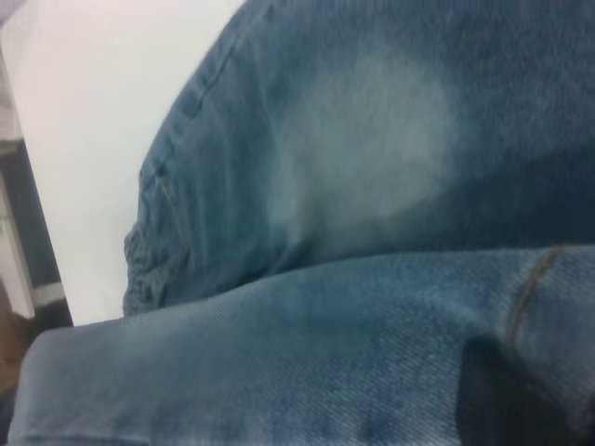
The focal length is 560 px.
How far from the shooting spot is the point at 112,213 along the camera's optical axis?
0.61 m

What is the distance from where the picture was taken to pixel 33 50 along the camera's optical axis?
2.220 ft

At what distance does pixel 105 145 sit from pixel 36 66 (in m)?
0.19

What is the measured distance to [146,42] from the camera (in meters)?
0.47

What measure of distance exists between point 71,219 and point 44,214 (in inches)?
4.27

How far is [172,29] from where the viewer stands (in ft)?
1.43

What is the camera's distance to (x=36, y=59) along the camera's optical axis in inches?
26.55

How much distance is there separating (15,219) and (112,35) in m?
1.37

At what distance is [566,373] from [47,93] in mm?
681

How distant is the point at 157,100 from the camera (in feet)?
1.56

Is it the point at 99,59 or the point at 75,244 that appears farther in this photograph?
the point at 75,244

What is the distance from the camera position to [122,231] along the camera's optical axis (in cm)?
60.3

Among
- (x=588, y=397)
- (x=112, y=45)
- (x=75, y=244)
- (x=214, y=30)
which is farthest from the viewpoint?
(x=75, y=244)

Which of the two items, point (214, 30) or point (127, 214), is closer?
point (214, 30)

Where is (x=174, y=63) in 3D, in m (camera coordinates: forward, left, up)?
(0.441, 0.092, 0.128)

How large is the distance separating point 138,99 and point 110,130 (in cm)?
8.0

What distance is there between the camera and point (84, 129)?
0.62 metres

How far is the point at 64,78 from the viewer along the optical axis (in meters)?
0.62

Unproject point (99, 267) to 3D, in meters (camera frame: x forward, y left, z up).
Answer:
(0.686, 0.232, -0.047)

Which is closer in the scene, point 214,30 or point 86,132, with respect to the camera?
point 214,30

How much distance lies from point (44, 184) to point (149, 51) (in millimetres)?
380

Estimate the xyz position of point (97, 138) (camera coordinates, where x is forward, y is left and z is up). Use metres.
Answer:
(0.594, 0.204, 0.093)

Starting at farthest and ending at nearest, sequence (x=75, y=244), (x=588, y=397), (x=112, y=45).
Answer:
(x=75, y=244), (x=112, y=45), (x=588, y=397)
